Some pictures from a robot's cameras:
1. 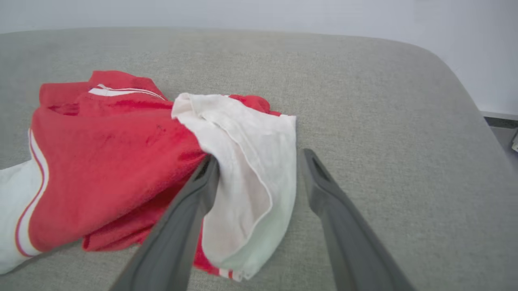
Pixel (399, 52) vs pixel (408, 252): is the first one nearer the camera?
No
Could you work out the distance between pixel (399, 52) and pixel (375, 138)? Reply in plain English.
~8 inches
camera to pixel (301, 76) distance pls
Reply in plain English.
Roughly 10 inches from the viewpoint.
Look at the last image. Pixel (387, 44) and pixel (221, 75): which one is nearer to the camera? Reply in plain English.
Pretty sure it's pixel (221, 75).
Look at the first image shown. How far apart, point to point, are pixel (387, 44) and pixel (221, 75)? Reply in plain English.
Best guess: 12 inches.
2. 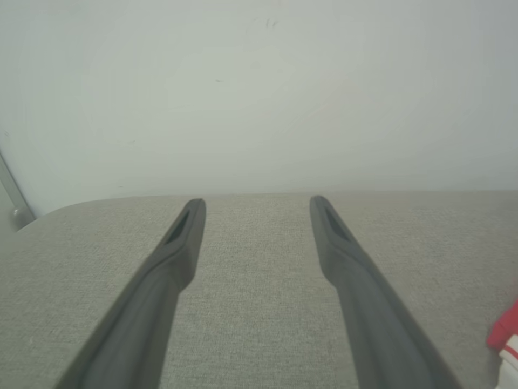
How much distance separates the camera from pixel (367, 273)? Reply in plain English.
Somewhere near 3 inches.
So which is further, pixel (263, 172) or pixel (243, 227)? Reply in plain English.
Looks like pixel (263, 172).
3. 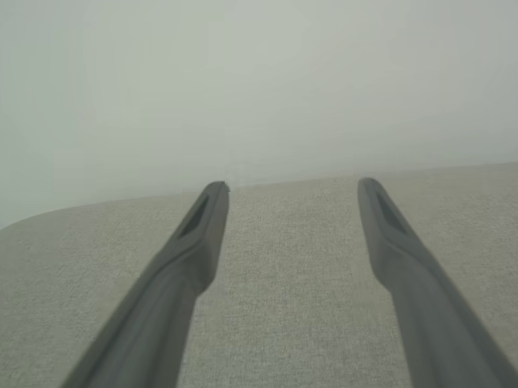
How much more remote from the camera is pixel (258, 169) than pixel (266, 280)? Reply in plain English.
Something like 13 inches.
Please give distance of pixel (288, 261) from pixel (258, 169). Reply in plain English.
About 14 inches, straight-line.
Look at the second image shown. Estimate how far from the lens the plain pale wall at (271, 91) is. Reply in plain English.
Somewhere near 20 inches.
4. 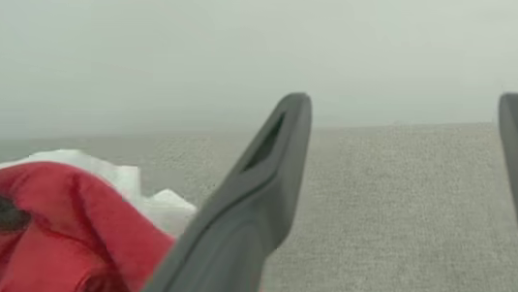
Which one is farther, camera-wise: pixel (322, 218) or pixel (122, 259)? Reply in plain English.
Pixel (322, 218) is deeper.
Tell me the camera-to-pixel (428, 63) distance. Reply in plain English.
About 23 inches from the camera.
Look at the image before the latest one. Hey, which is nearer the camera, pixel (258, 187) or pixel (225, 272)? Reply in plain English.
Pixel (225, 272), I think.
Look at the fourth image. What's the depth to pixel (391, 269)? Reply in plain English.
Roughly 12 inches from the viewpoint.
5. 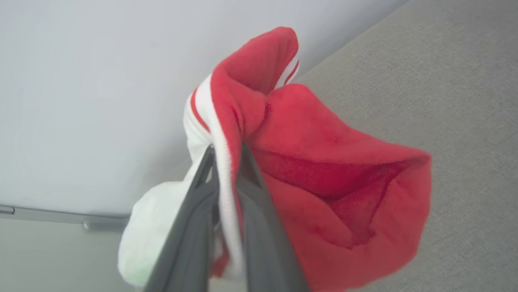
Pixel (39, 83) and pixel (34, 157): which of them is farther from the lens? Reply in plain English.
Pixel (34, 157).
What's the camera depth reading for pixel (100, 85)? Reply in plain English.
It's 17 inches away.
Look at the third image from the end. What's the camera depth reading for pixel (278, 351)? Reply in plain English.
It's 9 inches away.
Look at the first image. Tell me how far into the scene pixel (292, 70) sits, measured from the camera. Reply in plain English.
Roughly 11 inches.
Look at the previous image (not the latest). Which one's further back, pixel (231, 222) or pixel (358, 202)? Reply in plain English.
Pixel (358, 202) sits farther back.
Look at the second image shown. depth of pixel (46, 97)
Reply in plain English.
It's about 22 inches away.
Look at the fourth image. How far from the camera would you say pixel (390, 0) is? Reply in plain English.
Around 22 inches.
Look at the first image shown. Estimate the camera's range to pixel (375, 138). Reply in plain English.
That's 8 inches.
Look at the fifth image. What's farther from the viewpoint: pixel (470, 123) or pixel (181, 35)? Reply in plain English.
Pixel (181, 35), it's more distant.
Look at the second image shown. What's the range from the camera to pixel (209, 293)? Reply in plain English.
Maybe 10 inches.
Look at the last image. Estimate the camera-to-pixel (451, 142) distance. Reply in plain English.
Its depth is about 13 inches.
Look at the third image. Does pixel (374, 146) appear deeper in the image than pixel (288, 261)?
Yes
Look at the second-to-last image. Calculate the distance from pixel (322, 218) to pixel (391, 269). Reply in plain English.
The distance is about 3 inches.
